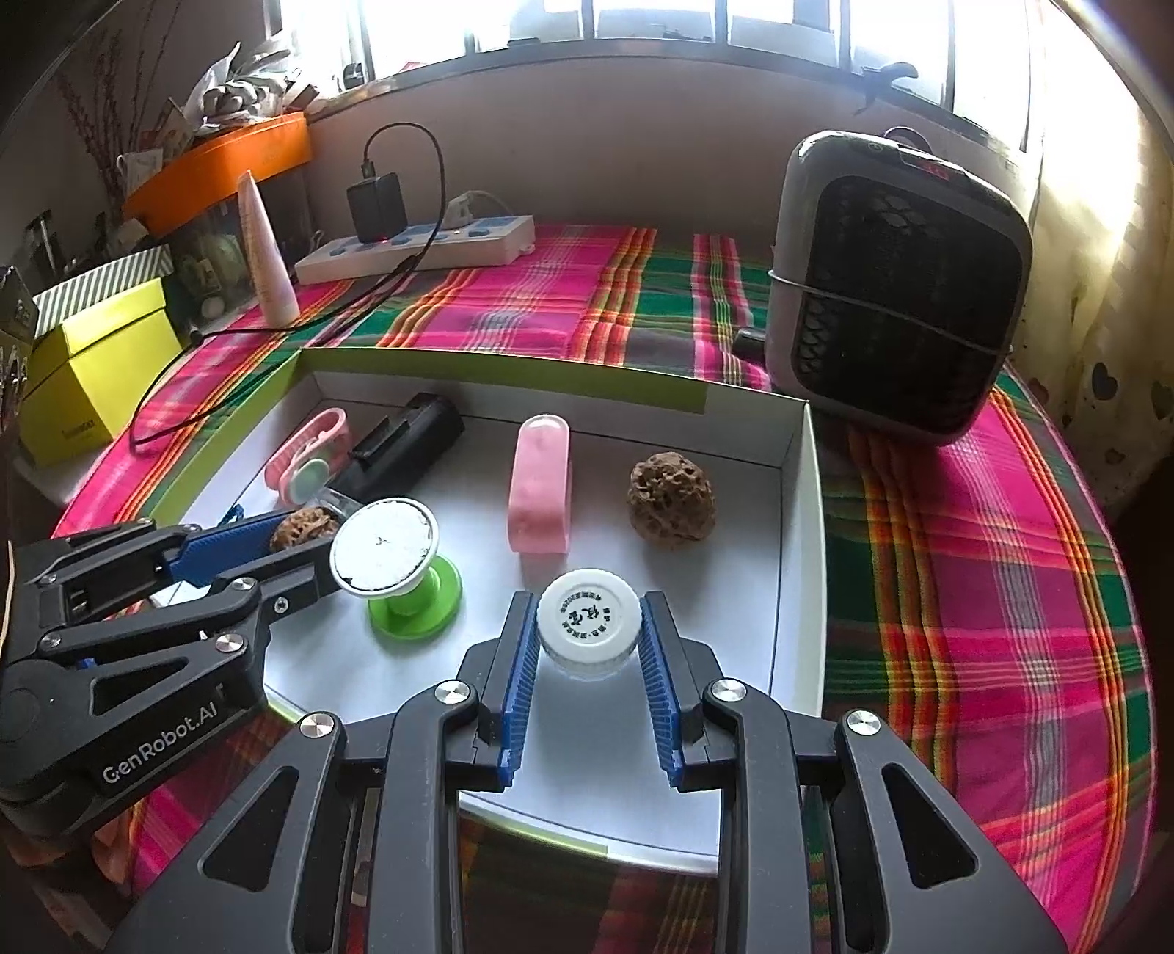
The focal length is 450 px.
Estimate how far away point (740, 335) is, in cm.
23.0
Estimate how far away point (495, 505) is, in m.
0.164
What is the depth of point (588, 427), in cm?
18.1
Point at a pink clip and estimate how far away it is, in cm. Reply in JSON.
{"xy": [540, 488], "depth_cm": 13.9}
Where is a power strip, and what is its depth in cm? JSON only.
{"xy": [495, 240], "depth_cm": 31.9}
